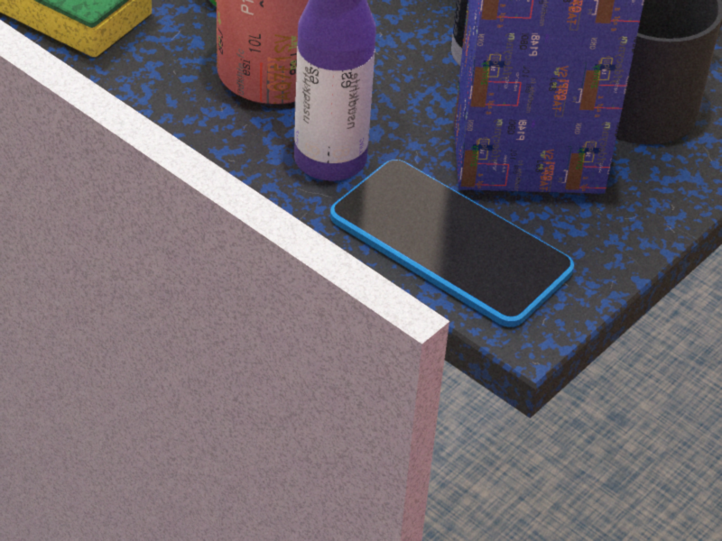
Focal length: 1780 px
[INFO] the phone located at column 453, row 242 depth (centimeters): 108.0
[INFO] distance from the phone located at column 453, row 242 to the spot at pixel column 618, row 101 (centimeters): 13.1
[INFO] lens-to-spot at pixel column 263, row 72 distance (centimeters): 114.7
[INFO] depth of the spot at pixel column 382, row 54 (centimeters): 121.6
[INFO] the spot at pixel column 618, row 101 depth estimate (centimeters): 107.3
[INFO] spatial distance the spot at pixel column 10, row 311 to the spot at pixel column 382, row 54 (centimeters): 30.6
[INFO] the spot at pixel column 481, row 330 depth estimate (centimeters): 104.2
